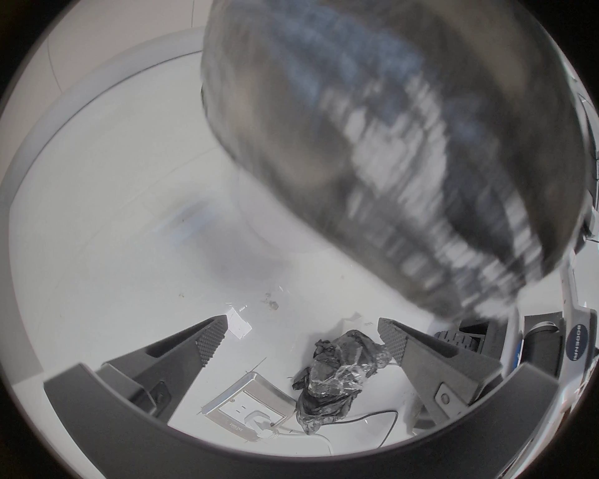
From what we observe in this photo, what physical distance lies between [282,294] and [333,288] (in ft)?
0.312

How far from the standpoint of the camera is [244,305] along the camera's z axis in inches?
8.79

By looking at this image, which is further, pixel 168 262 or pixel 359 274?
pixel 359 274

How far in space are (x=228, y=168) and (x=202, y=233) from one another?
0.415 feet

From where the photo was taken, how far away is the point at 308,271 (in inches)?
10.66

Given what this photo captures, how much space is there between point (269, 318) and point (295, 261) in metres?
0.100

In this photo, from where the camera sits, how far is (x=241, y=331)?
212 millimetres

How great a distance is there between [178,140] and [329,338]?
0.463 metres

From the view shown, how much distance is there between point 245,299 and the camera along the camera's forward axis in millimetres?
226

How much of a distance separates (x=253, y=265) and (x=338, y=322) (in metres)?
0.180

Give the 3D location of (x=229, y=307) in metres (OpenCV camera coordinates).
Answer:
(-0.101, 0.098, 0.215)

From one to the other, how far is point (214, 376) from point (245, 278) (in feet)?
0.532

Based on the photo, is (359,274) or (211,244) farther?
(359,274)

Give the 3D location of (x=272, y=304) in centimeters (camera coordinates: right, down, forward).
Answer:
(-4.0, 10.0, 23.8)

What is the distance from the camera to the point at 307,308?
25.4cm

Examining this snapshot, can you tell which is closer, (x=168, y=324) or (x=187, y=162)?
(x=168, y=324)

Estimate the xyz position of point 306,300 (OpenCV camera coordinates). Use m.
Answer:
(0.012, 0.099, 0.258)

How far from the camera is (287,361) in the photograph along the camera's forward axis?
0.722ft

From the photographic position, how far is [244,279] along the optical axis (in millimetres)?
233

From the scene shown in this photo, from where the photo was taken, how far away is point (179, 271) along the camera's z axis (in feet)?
0.663

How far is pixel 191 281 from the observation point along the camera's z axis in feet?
0.672
